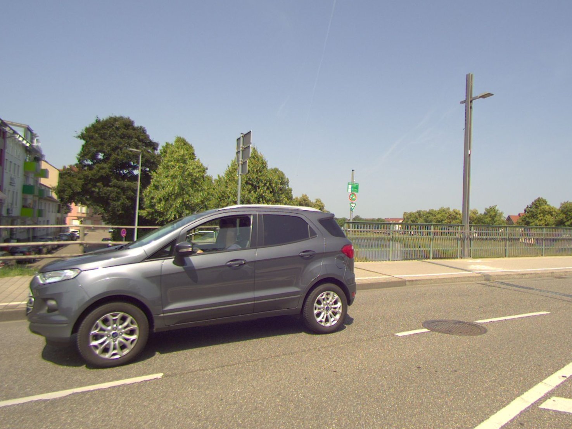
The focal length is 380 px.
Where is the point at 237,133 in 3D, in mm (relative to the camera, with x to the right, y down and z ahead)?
(-1347, -2195, 10794)

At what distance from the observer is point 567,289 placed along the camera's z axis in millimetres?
8310

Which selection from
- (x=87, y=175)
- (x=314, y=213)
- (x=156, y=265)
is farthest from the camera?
(x=87, y=175)

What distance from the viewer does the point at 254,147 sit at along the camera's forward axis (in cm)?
3335

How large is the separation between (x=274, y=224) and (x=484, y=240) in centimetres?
1281

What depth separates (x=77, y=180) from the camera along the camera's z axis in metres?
37.4

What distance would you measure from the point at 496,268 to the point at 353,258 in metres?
7.95

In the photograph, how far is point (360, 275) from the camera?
18.2 ft

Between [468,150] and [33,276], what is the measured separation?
14.4 meters

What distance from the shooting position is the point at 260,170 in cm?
3292

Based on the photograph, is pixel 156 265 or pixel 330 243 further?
pixel 330 243

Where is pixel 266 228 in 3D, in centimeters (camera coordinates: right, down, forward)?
(-27, 19, 534)

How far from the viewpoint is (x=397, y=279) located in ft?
29.9

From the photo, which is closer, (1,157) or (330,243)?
(330,243)

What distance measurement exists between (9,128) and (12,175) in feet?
22.6

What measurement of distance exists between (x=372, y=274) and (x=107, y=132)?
128 feet

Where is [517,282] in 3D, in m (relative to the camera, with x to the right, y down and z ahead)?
(5.83, 1.66, 9.30)

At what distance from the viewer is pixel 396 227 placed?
13.0 meters

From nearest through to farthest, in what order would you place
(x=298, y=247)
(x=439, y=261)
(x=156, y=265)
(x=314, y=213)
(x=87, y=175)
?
(x=156, y=265) < (x=298, y=247) < (x=314, y=213) < (x=439, y=261) < (x=87, y=175)

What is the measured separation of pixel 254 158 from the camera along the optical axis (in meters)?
33.1

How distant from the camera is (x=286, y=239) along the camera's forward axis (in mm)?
5328

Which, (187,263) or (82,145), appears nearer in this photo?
(187,263)

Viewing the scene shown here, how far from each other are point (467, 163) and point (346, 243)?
37.5 ft
